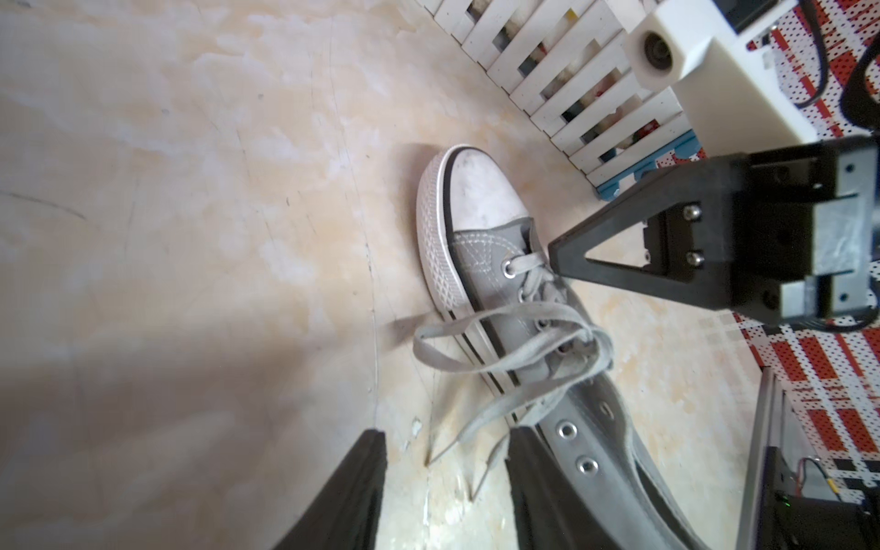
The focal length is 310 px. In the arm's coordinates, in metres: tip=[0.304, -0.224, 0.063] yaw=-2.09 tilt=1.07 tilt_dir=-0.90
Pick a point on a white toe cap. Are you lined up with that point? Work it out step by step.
White toe cap: at (484, 199)
Spot straight below the gripper: (376, 446)
Gap right in the picture ≈ 0.032 m
Gap up in the picture ≈ 0.112 m
Picture right, in the arm's axes = (cos(yaw), sin(yaw)) = (cos(-2.09), sin(-2.09)) = (-0.496, -0.868)
Picture up, in the arm's axes = (-sin(yaw), cos(yaw)) = (0.868, -0.496)
Move = gap right × picture right + gap up × picture up = 0.032 × (-0.496, -0.868) + 0.112 × (0.868, -0.496) = (0.081, -0.083) m
New position = tip + move = (0.304, -0.224) + (0.081, -0.083) = (0.385, -0.307) m
Distance to move = √(0.081² + (-0.083)²) = 0.116 m
Lined up (within 0.02 m)? 0.116 ≥ 0.02, so no
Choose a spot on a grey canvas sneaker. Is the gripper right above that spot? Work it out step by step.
Grey canvas sneaker: at (518, 321)
Spot straight below the gripper: (376, 446)
Gap right in the picture ≈ 0.053 m
Gap up in the picture ≈ 0.052 m
Picture right, in the arm's axes = (cos(yaw), sin(yaw)) = (cos(-2.09), sin(-2.09)) = (-0.496, -0.868)
Picture up, in the arm's axes = (-sin(yaw), cos(yaw)) = (0.868, -0.496)
Move = gap right × picture right + gap up × picture up = 0.053 × (-0.496, -0.868) + 0.052 × (0.868, -0.496) = (0.019, -0.072) m
New position = tip + move = (0.304, -0.224) + (0.019, -0.072) = (0.323, -0.296) m
Distance to move = √(0.019² + (-0.072)²) = 0.074 m
Lined up (within 0.02 m)? 0.074 ≥ 0.02, so no
